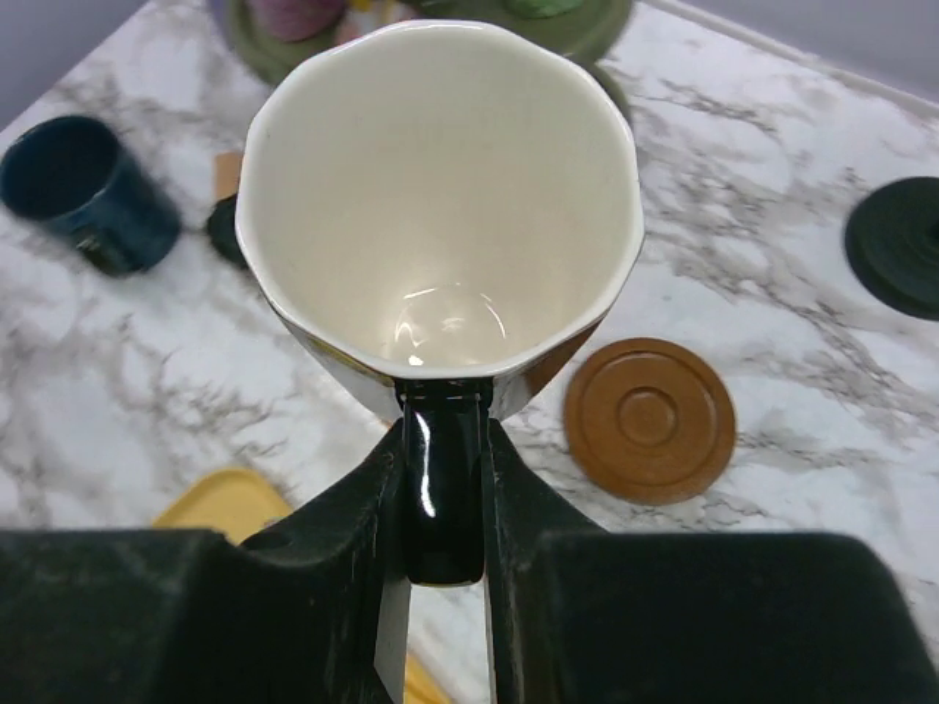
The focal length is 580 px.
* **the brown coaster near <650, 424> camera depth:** 37.2 cm
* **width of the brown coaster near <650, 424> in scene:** 10.6 cm
